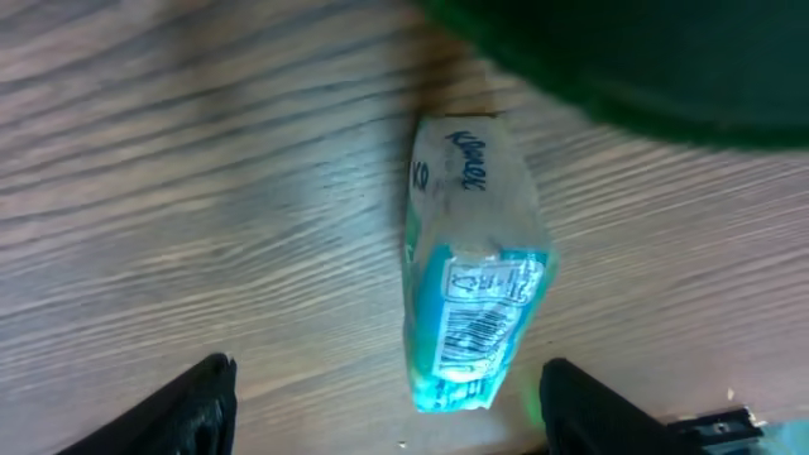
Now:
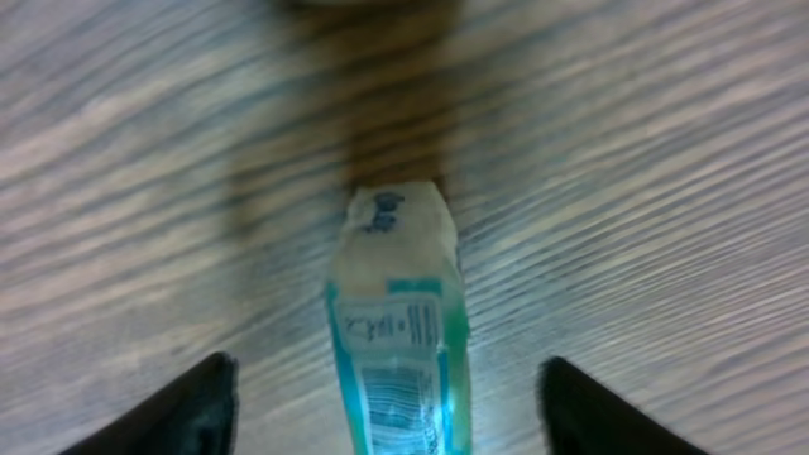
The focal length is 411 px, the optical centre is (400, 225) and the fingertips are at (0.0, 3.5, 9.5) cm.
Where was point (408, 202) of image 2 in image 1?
[490, 151]
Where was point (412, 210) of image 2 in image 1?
[497, 163]
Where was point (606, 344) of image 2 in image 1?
[603, 262]
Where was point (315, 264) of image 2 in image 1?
[364, 183]
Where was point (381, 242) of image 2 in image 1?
[480, 201]
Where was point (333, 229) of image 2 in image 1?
[389, 152]
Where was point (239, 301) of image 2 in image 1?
[284, 212]
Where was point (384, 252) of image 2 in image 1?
[486, 214]
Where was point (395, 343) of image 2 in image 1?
[490, 294]
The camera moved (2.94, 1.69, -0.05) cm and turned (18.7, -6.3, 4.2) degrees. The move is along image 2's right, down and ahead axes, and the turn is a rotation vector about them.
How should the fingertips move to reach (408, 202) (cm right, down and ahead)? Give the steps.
Same point in image 1: (490, 151)
Lens distortion: small
Corrected for the turn = (490, 151) rotated by (-18.7, 6.3, -4.2) degrees = (537, 278)
Shift in x = 537 - 408 = 129 px
Pixels from centre = 537 - 400 = 137 px
Depth = (focal length * move right - pixels from centre * move ahead) / shift = (411 * 2.94 - 137 * (-0.05)) / 129 = (1208.34 - (-6.85)) / 129 = 1215.19 / 129 = 9.4 cm
Right of the camera = (x - centre x) * depth / focal length = (408 - 400) * 9.4 / 411 = 0.2 cm
Down from the camera = (y - centre y) * depth / focal length = (202 - 225) * 9.4 / 411 = -0.5 cm
From the fingertips = (right, down, depth) - fingertips = (0.2, -0.5, 9.4) - (0.0, 3.5, 9.5) = (0.2, -4.0, -0.1) cm
Would closing now pinch that exact spot? no
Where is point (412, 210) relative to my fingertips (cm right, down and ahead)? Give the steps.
Same point in image 1: (497, 163)
Lens distortion: small
Corrected for the turn = (497, 163) rotated by (-18.7, 6.3, -4.2) degrees = (547, 290)
Shift in x = 547 - 412 = 135 px
Pixels from centre = 547 - 400 = 147 px
Depth = (focal length * move right - pixels from centre * move ahead) / shift = (411 * 2.94 - 147 * (-0.05)) / 135 = (1208.34 - (-7.35)) / 135 = 1215.69 / 135 = 9.0 cm
Right of the camera = (x - centre x) * depth / focal length = (412 - 400) * 9.0 / 411 = 0.3 cm
Down from the camera = (y - centre y) * depth / focal length = (210 - 225) * 9.0 / 411 = -0.3 cm
From the fingertips = (right, down, depth) - fingertips = (0.3, -0.3, 9.0) - (0.0, 3.5, 9.5) = (0.3, -3.8, -0.5) cm
Would closing now pinch that exact spot? no
